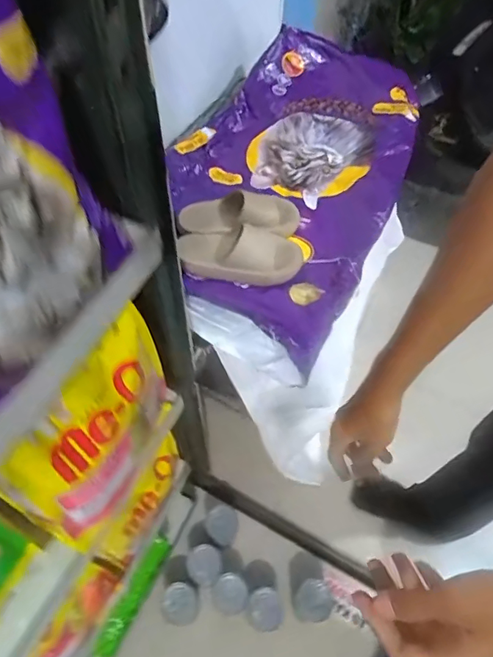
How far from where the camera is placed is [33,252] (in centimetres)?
23.6

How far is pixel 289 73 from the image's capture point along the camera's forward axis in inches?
47.00

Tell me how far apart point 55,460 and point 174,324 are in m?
0.293

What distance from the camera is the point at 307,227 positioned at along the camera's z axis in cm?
96.9

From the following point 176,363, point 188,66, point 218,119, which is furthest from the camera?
point 188,66

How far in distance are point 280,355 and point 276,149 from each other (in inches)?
22.85

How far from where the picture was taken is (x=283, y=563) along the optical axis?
106.8 cm

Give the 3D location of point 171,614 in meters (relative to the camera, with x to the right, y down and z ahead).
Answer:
(-0.148, 0.554, 0.897)

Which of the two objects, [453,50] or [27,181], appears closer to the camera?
[27,181]

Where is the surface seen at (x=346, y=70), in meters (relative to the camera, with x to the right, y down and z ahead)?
(0.260, -0.680, 1.205)

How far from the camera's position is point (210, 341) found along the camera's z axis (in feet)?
2.797

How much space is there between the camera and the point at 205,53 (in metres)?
1.616

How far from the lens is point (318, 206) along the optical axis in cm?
101.1

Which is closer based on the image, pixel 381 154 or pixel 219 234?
pixel 219 234

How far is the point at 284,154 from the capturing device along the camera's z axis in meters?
1.122

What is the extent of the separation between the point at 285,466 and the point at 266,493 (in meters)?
0.110

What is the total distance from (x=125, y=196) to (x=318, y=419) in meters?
0.844

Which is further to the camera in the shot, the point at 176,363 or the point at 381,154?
the point at 381,154

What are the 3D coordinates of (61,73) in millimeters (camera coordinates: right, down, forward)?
(-133, -184, 316)

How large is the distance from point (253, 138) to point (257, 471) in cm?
85.3

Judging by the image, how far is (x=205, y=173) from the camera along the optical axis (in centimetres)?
104.6

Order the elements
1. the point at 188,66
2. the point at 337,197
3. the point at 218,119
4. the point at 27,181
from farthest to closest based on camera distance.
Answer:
the point at 188,66
the point at 218,119
the point at 337,197
the point at 27,181

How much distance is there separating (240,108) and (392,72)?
1.287ft
